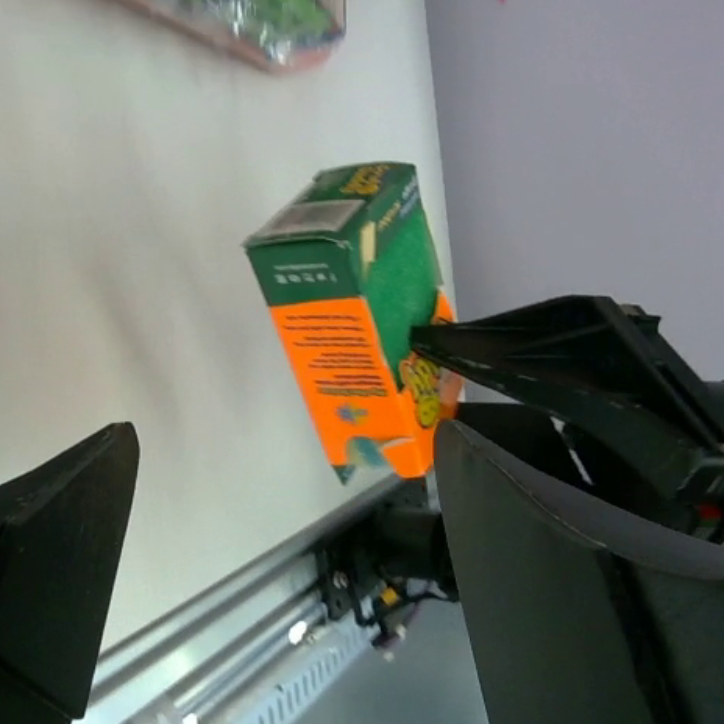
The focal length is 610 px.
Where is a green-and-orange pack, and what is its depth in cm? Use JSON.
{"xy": [345, 261], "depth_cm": 21.5}
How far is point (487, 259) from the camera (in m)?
0.770
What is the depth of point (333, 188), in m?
0.249
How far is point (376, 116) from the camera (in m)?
0.629
